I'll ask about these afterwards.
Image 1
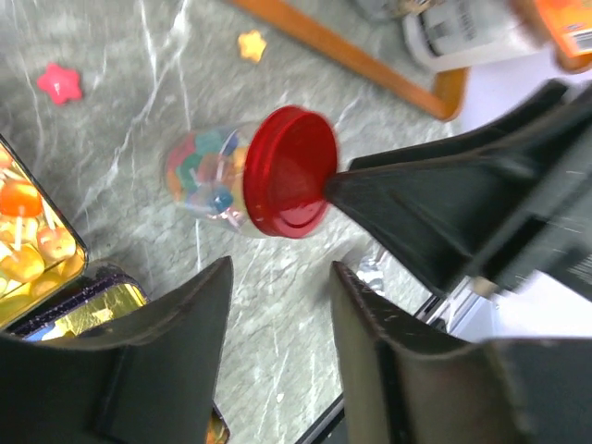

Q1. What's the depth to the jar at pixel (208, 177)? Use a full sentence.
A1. From the lens, the jar at pixel (208, 177) is about 235 millimeters away.

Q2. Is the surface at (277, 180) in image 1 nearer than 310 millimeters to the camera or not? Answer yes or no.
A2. yes

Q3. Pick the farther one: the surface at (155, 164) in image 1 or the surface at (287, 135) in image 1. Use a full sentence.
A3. Checking the surface at (155, 164) in image 1 against the surface at (287, 135) in image 1, the farther from the camera turns out to be the surface at (155, 164) in image 1.

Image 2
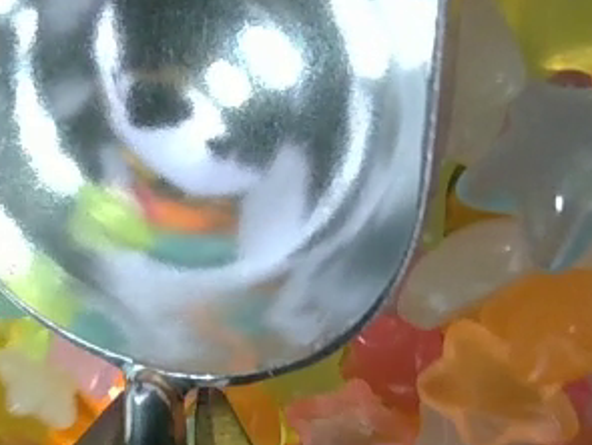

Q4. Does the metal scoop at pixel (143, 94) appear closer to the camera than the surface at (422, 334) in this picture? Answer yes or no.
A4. yes

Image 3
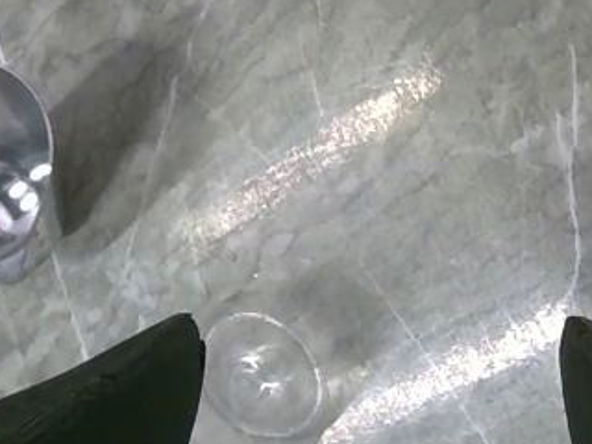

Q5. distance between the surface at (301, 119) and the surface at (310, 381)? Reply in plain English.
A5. Straight-line distance, the surface at (301, 119) to the surface at (310, 381): 107 millimeters.

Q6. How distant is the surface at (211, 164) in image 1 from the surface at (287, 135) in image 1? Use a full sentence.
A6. The distance from the surface at (287, 135) in image 1 to the surface at (211, 164) in image 1 is 89 millimeters.

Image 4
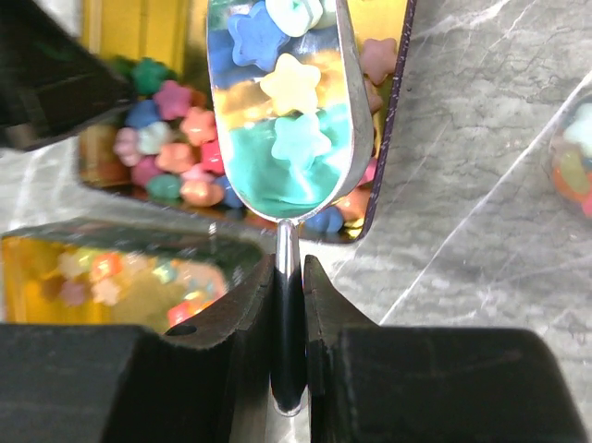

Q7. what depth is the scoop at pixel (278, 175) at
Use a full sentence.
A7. The distance between the lens and the scoop at pixel (278, 175) is 130 millimeters.

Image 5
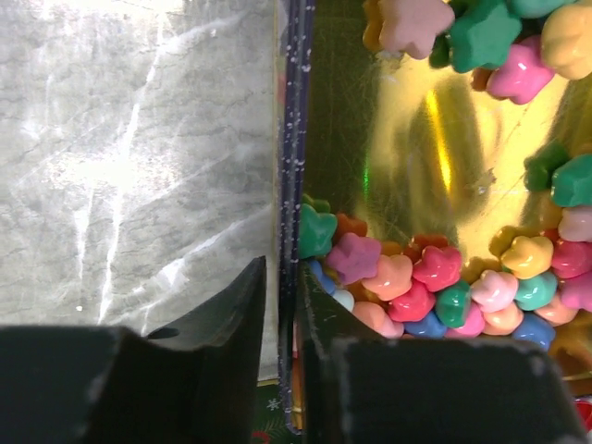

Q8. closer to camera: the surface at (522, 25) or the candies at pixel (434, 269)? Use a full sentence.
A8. Depth-wise, of the surface at (522, 25) and the candies at pixel (434, 269), the nearer is the surface at (522, 25).

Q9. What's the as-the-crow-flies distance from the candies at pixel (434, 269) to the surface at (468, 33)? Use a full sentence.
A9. The direct distance between the candies at pixel (434, 269) and the surface at (468, 33) works out to 97 millimeters.

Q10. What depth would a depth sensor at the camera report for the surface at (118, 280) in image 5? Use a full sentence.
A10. The surface at (118, 280) in image 5 appears at a camera distance of 163 millimeters.

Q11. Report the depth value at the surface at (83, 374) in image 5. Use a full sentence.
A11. The surface at (83, 374) in image 5 sits 40 millimeters from the camera.

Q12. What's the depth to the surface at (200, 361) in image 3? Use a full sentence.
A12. Looking through the camera, the surface at (200, 361) in image 3 is about 154 millimeters away.

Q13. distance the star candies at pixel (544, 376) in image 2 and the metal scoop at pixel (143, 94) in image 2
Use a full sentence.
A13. Between the star candies at pixel (544, 376) in image 2 and the metal scoop at pixel (143, 94) in image 2, the distance is 65 millimeters.

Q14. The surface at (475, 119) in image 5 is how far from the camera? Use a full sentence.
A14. As far as I can tell, the surface at (475, 119) in image 5 is 147 millimeters from the camera.

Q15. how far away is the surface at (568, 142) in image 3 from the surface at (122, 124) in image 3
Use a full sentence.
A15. A string stretched from the surface at (122, 124) in image 3 to the surface at (568, 142) in image 3 would measure 179 millimeters.

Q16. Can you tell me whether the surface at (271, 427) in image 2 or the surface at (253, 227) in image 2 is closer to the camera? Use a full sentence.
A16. In the depth comparison of the surface at (271, 427) in image 2 and the surface at (253, 227) in image 2, the closer one is the surface at (253, 227) in image 2.

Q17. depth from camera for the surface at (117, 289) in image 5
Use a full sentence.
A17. The distance between the lens and the surface at (117, 289) in image 5 is 165 millimeters.

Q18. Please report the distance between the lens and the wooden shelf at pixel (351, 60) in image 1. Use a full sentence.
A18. The camera sees the wooden shelf at pixel (351, 60) in image 1 at a depth of 346 millimeters.

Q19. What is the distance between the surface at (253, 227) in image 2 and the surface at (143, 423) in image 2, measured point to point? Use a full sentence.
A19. The 3D distance between the surface at (253, 227) in image 2 and the surface at (143, 423) in image 2 comes to 31 millimeters.

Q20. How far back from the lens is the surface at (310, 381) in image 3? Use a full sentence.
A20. The range from the camera to the surface at (310, 381) in image 3 is 300 millimeters.

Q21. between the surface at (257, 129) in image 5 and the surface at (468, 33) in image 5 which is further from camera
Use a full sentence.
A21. Between the surface at (257, 129) in image 5 and the surface at (468, 33) in image 5, the one lying at greater depth is the surface at (257, 129) in image 5.

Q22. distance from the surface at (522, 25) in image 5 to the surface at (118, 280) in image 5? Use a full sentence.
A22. Going straight from the surface at (522, 25) in image 5 to the surface at (118, 280) in image 5 covers 188 millimeters.

